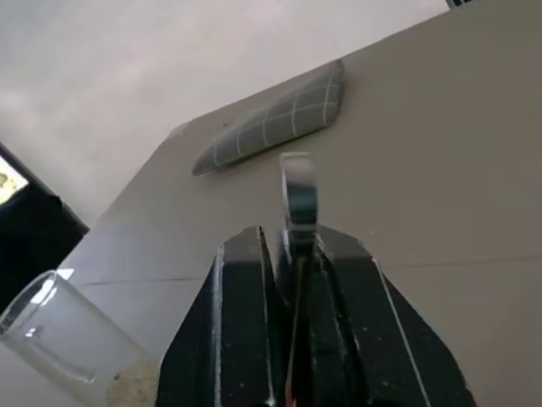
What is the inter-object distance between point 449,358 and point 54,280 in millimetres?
362

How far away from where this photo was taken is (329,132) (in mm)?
575

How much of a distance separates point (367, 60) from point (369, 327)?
626mm

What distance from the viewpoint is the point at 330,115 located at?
22.77 inches

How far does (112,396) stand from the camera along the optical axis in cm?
39.9

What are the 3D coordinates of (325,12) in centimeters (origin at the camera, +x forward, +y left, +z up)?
(91.0, -9.3, 33.0)

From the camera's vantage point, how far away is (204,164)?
2.216 ft

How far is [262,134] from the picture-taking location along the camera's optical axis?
0.617 m

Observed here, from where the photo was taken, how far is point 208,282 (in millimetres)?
78

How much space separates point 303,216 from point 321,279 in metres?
0.012

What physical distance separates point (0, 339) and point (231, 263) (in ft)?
1.145

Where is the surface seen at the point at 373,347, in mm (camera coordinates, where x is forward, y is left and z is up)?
(64, -12, -17)

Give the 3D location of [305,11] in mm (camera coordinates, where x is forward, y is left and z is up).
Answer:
(923, -59, 338)

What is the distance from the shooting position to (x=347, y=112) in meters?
0.587

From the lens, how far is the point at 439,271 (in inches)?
13.41

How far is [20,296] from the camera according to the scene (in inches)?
14.79

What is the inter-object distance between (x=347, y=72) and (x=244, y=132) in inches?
6.03

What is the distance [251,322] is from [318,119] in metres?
0.526
